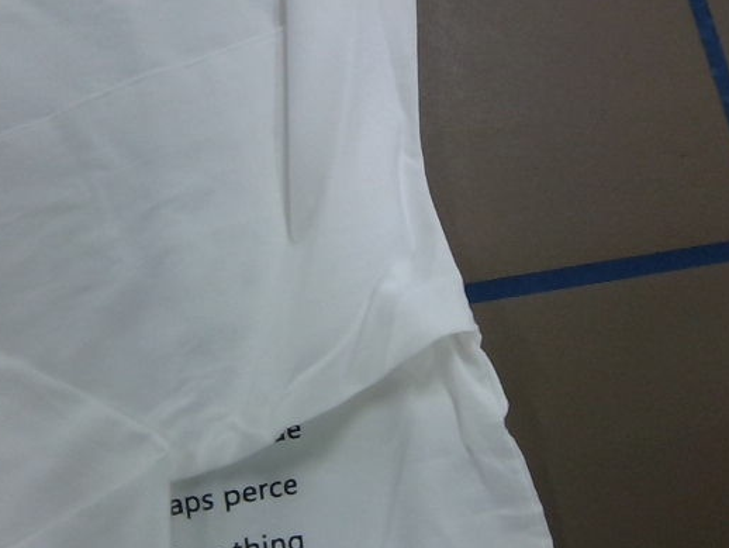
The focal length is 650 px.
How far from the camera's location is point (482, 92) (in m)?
0.326

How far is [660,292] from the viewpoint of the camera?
0.990ft

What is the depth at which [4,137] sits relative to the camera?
1.037 ft

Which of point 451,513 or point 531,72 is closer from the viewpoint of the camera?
point 451,513

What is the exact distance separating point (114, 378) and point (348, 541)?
12.2 centimetres

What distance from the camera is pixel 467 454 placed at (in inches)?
11.03

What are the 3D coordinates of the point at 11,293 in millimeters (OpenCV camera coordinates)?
(-158, 9, 296)

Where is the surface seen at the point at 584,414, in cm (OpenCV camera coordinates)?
(9.8, 6.3, 28.7)

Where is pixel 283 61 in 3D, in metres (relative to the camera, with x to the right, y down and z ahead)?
(-0.040, -0.106, 0.328)

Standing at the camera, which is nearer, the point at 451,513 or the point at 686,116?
the point at 451,513

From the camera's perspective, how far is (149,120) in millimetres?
320

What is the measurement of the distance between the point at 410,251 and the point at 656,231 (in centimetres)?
12.2

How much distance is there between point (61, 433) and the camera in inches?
10.98

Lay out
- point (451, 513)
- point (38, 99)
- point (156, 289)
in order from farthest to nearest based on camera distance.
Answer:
point (38, 99)
point (156, 289)
point (451, 513)

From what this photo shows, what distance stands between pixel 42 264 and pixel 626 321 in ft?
0.882

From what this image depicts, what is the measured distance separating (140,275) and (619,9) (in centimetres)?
27.8

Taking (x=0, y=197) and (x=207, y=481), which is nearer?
(x=207, y=481)

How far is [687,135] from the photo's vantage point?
1.057ft

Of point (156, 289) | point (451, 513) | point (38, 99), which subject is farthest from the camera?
point (38, 99)

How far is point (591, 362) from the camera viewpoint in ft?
0.961

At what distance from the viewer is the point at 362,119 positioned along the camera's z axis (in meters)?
0.308

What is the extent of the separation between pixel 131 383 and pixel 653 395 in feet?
0.760

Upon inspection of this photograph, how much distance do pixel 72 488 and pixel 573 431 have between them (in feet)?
0.705
